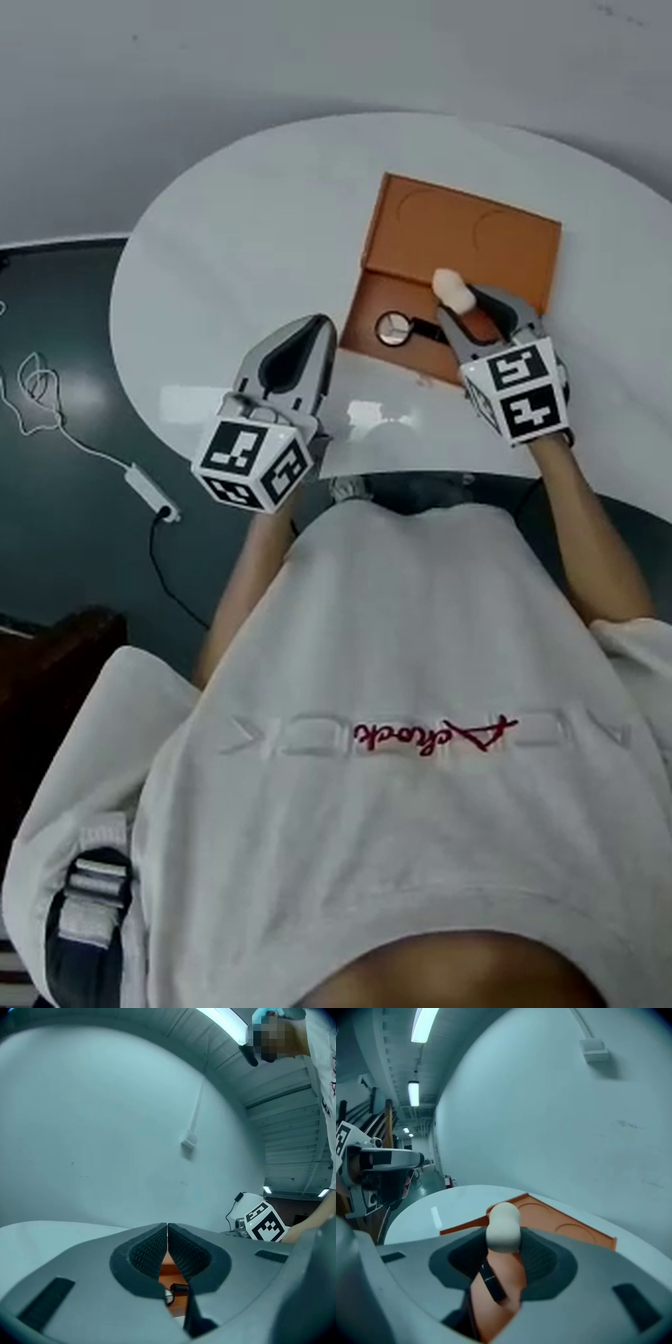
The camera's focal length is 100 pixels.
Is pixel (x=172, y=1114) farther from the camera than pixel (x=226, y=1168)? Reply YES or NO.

NO

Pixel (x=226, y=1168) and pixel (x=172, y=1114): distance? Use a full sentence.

The actual distance between pixel (x=226, y=1168) and pixel (x=172, y=1114) is close to 631 mm.

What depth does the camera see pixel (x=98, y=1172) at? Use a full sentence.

In camera coordinates, pixel (x=98, y=1172) has a depth of 388 mm.

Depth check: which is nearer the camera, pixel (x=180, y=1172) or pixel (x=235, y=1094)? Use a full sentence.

Depth-wise, of pixel (x=180, y=1172) and pixel (x=235, y=1094), the nearer is pixel (x=180, y=1172).

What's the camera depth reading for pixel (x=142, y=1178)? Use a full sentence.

From the viewpoint of this photo, pixel (x=142, y=1178) is 481 mm away.

